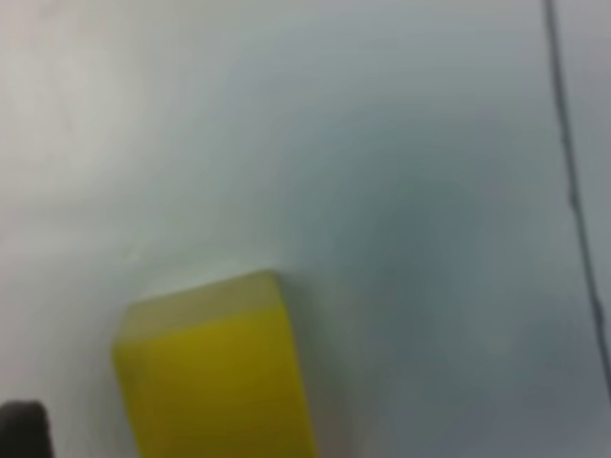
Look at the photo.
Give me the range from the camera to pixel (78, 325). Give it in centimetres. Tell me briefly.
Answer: 20.6 cm, roughly.
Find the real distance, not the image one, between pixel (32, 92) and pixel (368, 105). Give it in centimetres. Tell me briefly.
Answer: Around 8.9 cm.
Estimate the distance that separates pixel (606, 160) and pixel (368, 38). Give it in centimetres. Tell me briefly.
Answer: About 8.6 cm apart.
